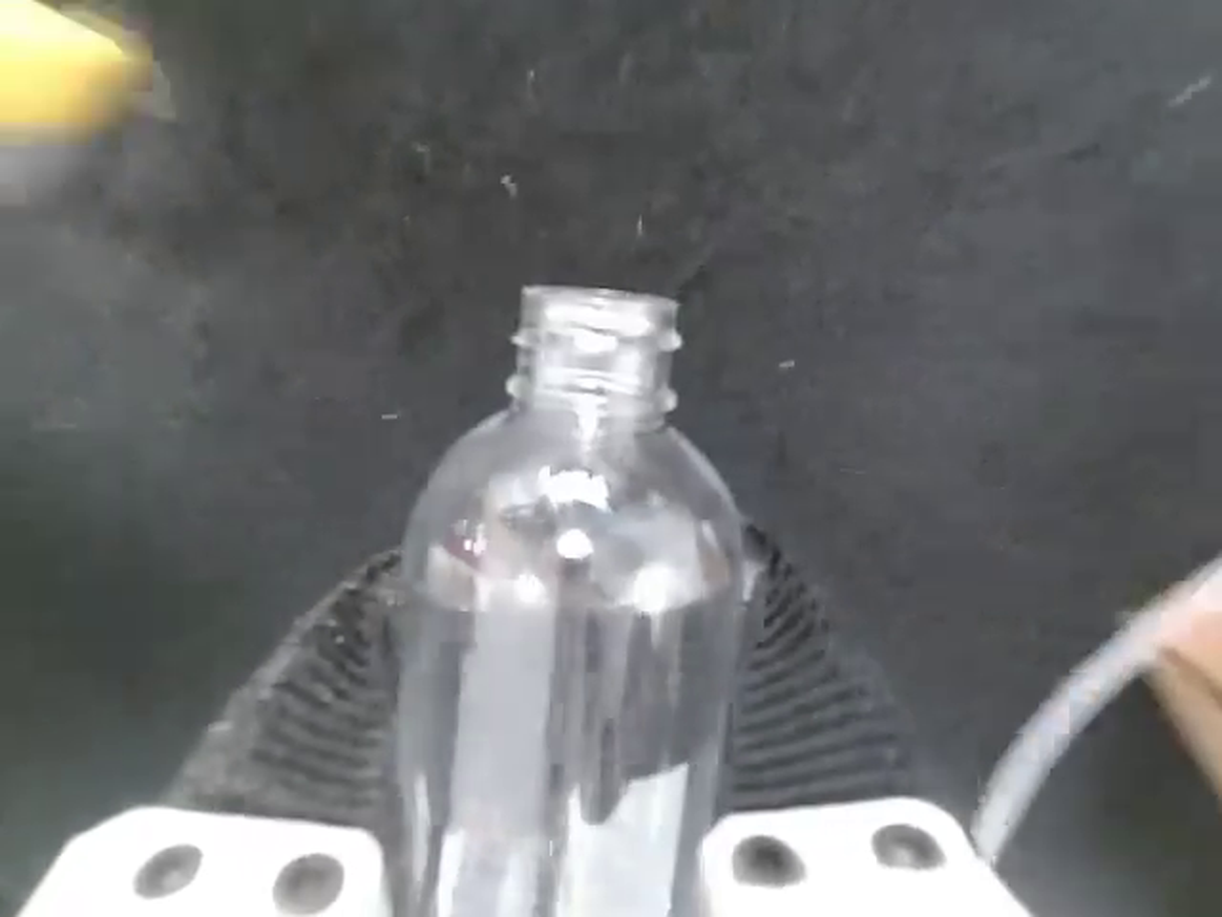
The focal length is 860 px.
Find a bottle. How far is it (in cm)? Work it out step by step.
Location: (569, 591)
Opposite edges: (400, 601), (741, 601)
Size in the image = 741 − 400 = 341 px
Real size ≈ 4.3 cm
Depth = focal length × real size ÷ size in the image = 860 × 4.3 ÷ 341 = 10.8 cm
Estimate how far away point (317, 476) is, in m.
0.14
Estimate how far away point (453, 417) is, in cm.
13.5
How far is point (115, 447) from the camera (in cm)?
13.8
